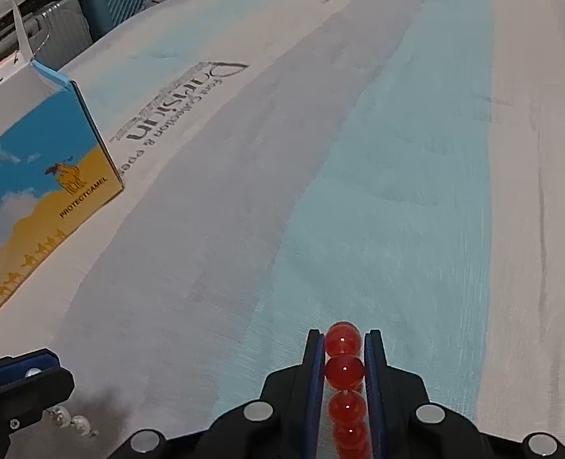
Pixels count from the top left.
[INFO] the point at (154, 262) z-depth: 27 cm.
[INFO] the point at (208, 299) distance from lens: 24 cm.
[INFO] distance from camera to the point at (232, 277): 25 cm.
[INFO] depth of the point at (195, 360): 22 cm.
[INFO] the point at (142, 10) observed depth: 87 cm.
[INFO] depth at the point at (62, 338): 24 cm.
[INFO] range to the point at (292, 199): 29 cm.
